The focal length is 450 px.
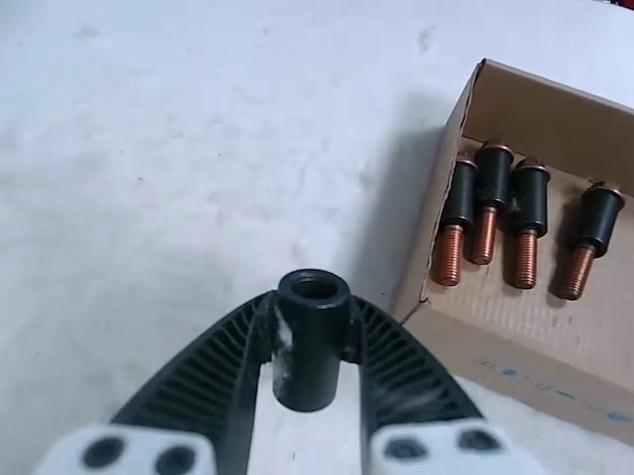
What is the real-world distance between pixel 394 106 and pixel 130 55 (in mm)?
163

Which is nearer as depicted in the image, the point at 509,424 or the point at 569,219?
the point at 509,424

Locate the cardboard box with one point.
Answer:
(436, 187)

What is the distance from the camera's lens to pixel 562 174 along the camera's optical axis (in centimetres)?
26.8

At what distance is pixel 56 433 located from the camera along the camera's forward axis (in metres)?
0.168

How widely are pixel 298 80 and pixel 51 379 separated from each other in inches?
8.09

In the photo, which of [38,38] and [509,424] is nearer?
[509,424]

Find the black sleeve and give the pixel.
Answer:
(312, 342)

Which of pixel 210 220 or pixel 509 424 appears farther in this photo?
pixel 210 220

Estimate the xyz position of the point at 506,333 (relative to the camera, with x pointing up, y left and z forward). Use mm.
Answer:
(-35, -66, 163)

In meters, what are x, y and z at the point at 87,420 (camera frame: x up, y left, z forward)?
(-0.070, 0.091, 0.172)

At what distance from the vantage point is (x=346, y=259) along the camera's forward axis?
22.2 cm

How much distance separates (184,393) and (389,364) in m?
0.044

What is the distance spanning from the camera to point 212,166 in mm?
237

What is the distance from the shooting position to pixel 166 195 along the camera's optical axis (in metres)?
0.225

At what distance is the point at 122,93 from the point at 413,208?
0.576 feet

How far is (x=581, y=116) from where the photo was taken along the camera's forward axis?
237mm

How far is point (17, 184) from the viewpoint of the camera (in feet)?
0.710

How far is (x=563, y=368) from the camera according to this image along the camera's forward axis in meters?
0.164
